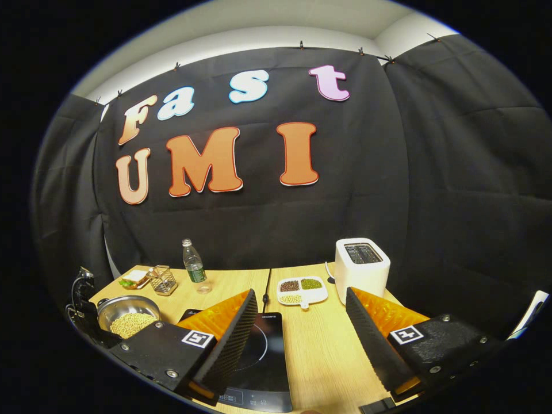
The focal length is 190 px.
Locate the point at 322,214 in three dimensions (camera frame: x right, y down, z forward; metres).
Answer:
(0.199, 0.035, 0.767)

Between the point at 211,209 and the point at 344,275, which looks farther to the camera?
the point at 211,209

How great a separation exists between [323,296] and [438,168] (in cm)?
72.9

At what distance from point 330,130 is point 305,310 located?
0.770 m

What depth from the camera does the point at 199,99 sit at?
0.693 meters

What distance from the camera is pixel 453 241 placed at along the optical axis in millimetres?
466

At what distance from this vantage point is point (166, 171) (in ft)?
2.436

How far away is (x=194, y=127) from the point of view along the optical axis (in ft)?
2.343

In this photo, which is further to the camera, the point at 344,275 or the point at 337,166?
the point at 337,166

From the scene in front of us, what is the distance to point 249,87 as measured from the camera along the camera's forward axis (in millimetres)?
687

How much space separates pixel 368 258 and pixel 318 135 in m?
0.588

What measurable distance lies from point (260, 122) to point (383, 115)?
1.901 feet

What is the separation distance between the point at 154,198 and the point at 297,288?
781 mm

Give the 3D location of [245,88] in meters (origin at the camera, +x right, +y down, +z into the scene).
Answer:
(-0.165, -0.626, 0.689)

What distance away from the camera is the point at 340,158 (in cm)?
72.7

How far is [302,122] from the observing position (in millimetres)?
708

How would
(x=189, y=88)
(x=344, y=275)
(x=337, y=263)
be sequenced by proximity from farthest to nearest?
(x=189, y=88)
(x=337, y=263)
(x=344, y=275)

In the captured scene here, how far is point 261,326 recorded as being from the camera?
13.24 inches

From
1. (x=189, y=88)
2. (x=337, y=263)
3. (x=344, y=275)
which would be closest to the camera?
(x=344, y=275)

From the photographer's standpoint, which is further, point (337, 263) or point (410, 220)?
point (410, 220)

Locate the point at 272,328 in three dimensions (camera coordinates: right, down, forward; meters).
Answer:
(-0.017, 0.304, 0.325)

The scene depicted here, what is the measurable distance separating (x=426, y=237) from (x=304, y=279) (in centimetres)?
57.8

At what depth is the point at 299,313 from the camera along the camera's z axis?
0.419 metres
